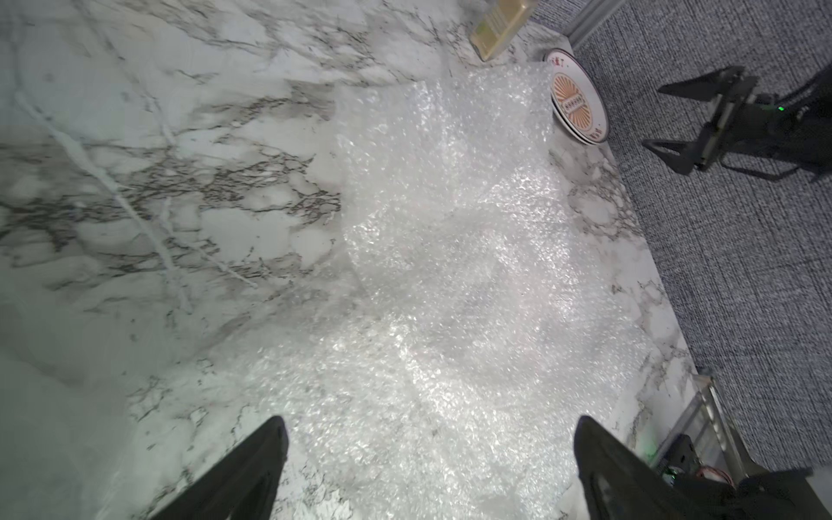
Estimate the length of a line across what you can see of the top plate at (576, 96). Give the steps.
Real span ≈ 18.5 cm
Opposite edges: (548, 52), (602, 142)
Apparent span = √((602 − 548)² + (142 − 52)²) = 105 px
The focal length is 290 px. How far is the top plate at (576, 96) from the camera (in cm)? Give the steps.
Distance from the camera = focal length × real span / apparent span = 290 × 18.5 / 105 = 51.1 cm
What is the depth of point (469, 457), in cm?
25.7
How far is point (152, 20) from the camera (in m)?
0.214
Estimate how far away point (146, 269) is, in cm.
17.9
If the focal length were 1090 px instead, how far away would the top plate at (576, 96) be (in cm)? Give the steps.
Distance from the camera = focal length × real span / apparent span = 1090 × 18.5 / 105 = 192.0 cm
